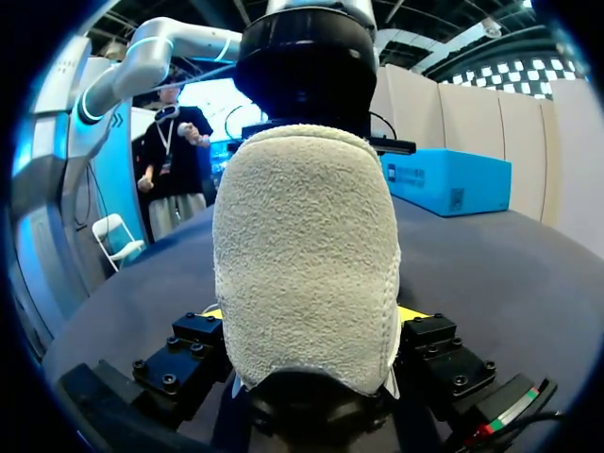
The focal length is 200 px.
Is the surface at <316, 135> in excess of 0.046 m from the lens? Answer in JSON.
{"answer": true}
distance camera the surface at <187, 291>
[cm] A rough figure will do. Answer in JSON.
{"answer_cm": 19}
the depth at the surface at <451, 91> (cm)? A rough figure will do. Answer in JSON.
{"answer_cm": 142}
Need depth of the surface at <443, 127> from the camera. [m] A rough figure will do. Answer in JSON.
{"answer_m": 1.69}
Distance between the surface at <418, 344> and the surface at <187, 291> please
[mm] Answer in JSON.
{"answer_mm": 227}
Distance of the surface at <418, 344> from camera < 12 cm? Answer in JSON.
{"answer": true}
